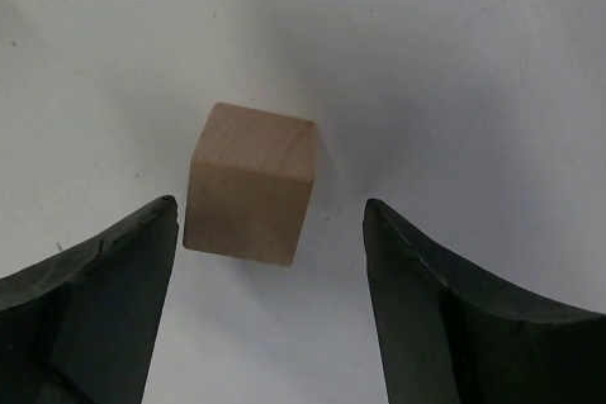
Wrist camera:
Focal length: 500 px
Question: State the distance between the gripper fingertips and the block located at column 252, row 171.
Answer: Roughly 0.032 metres

